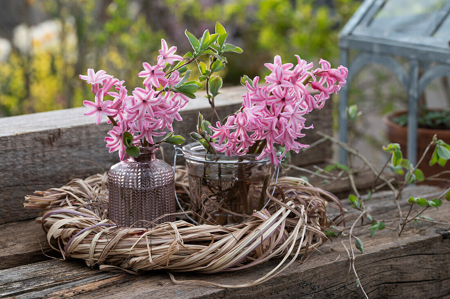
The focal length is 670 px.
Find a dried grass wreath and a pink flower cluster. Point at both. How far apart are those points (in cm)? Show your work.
Dried grass wreath: pixel (183, 237), depth ≈ 64.9 cm
Pink flower cluster: pixel (278, 109), depth ≈ 64.2 cm
Gap in the image plane ≈ 15.2 cm
Depth gap = 64.9 − 64.2 = 0.7 cm
Straight-line distance = √(gap in the image plane² + depth gap²) = √(15.2² + 0.7²) = 15.2 cm
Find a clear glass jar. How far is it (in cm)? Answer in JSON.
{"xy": [226, 184], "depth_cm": 69.9}
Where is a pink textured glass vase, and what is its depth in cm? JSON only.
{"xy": [141, 190], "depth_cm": 69.7}
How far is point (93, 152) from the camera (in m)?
0.854
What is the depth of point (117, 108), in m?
0.656
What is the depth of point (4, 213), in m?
0.803
